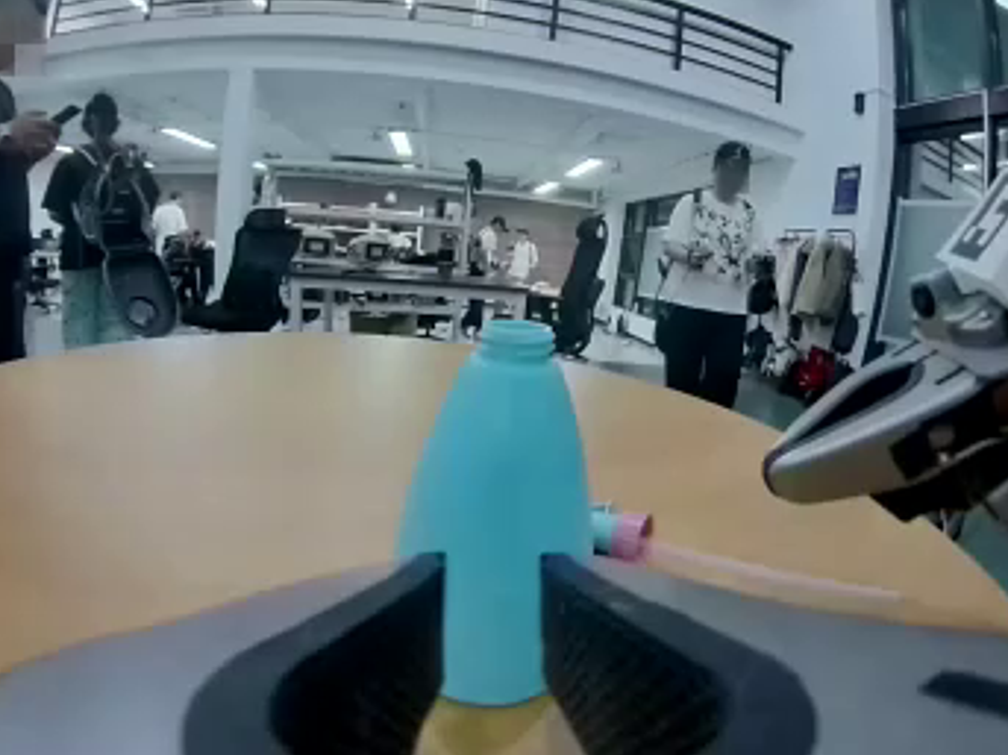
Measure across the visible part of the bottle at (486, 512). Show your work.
Physical span: about 6.8 cm
Opposite edges: (404, 512), (589, 512)
Span in pixels = 589 - 404 = 185 px
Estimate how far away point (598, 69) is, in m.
3.397
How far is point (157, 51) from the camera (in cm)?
307.5
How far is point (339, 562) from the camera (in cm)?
21.3
